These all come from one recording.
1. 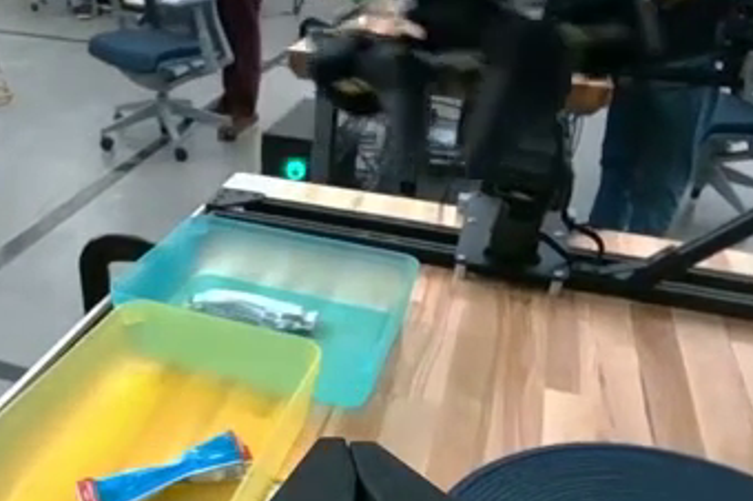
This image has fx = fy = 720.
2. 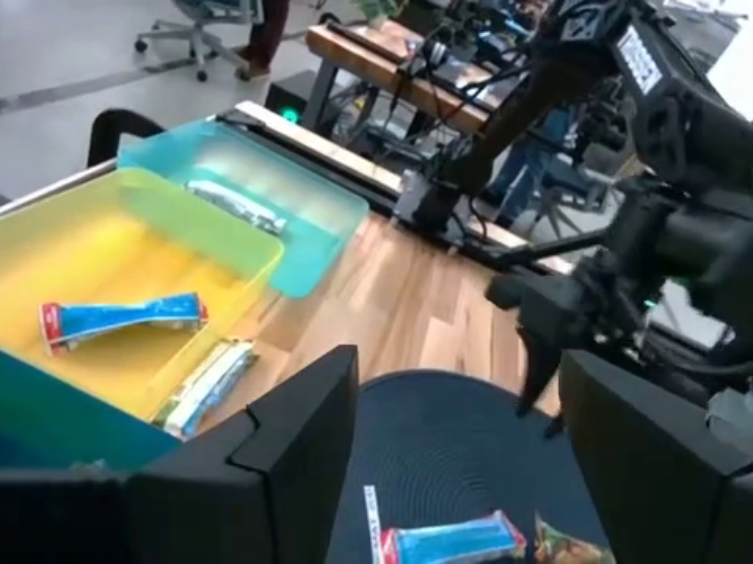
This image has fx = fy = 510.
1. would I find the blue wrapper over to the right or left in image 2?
Left
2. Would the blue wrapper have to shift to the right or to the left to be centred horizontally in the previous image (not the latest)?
Right
